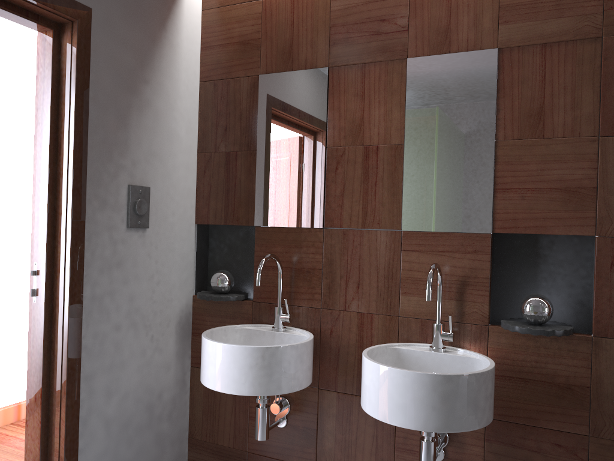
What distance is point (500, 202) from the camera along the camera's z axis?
1.82 m

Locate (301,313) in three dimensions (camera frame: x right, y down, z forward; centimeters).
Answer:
(-2, 33, 214)

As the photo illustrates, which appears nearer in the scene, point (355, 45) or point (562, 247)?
point (562, 247)

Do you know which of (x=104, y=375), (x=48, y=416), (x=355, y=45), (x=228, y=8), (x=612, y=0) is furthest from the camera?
(x=228, y=8)

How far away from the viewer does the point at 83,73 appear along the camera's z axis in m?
1.80

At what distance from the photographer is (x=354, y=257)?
205 cm

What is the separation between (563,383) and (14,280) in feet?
10.2

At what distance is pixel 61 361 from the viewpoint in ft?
5.86

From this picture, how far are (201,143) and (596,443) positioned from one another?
187 cm

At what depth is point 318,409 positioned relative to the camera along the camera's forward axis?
6.90 feet

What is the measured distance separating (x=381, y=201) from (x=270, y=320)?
68cm

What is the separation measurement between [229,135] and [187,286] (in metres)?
0.69

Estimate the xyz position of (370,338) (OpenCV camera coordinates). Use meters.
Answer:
(0.24, 0.41, 2.01)

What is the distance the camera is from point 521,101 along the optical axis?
1795 millimetres

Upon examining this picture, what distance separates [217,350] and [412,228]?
816 mm

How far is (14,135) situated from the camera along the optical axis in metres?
3.28

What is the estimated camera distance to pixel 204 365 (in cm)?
188

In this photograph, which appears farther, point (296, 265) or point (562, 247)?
point (296, 265)

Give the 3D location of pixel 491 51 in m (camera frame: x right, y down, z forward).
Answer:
(0.64, -0.62, 1.83)

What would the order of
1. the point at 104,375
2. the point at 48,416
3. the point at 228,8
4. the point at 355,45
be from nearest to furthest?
1. the point at 48,416
2. the point at 104,375
3. the point at 355,45
4. the point at 228,8

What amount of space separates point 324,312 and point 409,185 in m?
0.60

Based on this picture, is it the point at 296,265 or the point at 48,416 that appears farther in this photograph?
the point at 296,265

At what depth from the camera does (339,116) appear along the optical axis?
2.08 metres
